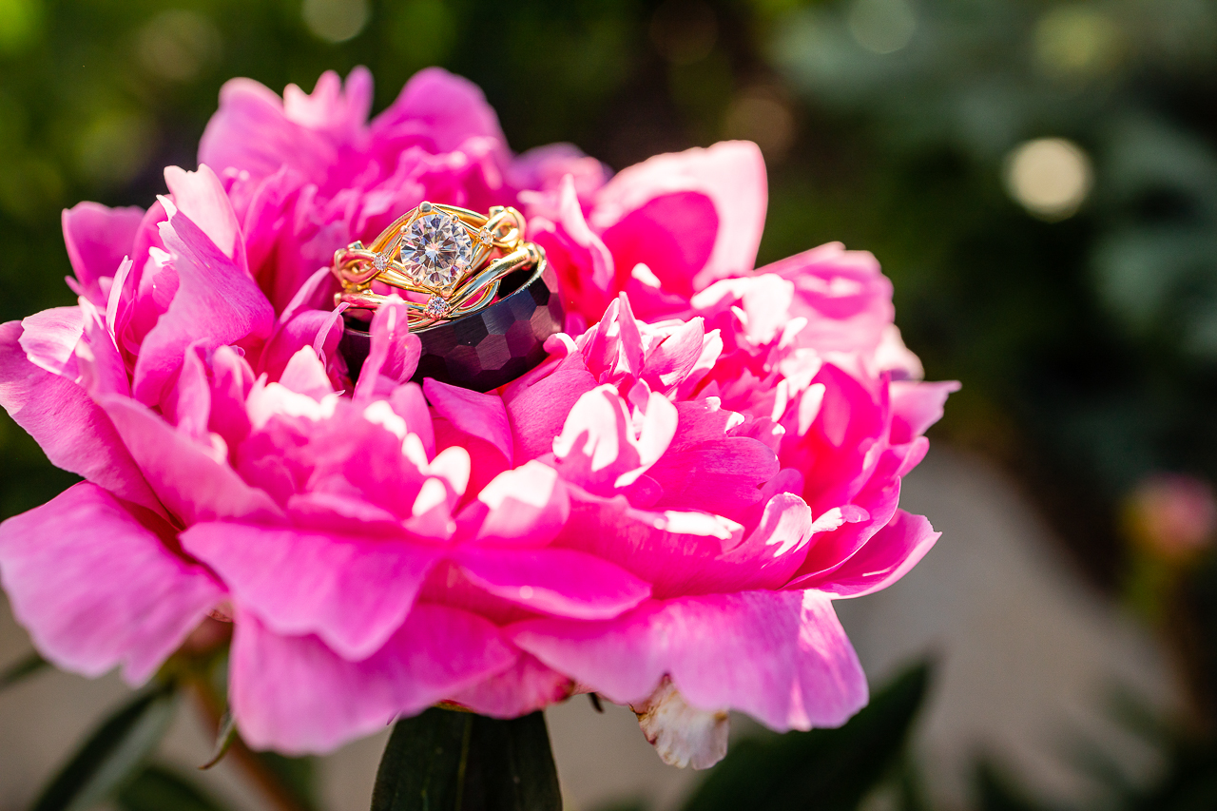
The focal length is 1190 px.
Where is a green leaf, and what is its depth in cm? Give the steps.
Pixel: (468, 766)
Edges: (380, 766), (552, 763)
Apparent size = sqrt((552 - 380)**2 + (766 - 763)**2) = 172 px
Physical size ~ 1.7 cm
Distance = focal length * physical size / apparent size = 1190 * 1.7 / 172 = 11.8 cm
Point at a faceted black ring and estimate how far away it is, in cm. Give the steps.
Pixel: (482, 337)
Edges: (348, 373), (563, 312)
Apparent size = sqrt((563 - 348)**2 + (373 - 312)**2) = 223 px
Physical size ~ 2.2 cm
Distance = focal length * physical size / apparent size = 1190 * 2.2 / 223 = 11.7 cm
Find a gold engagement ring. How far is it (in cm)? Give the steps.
Pixel: (435, 260)
Edges: (341, 280), (533, 243)
Apparent size = sqrt((533 - 341)**2 + (280 - 243)**2) = 196 px
Physical size ~ 2.0 cm
Distance = focal length * physical size / apparent size = 1190 * 2.0 / 196 = 12.1 cm
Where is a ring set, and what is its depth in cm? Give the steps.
Pixel: (455, 293)
Edges: (334, 263), (563, 319)
Apparent size = sqrt((563 - 334)**2 + (319 - 263)**2) = 236 px
Physical size ~ 2.4 cm
Distance = focal length * physical size / apparent size = 1190 * 2.4 / 236 = 12.1 cm
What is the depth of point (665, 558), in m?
0.100
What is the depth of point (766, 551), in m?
0.101
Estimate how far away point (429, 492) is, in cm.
9.4
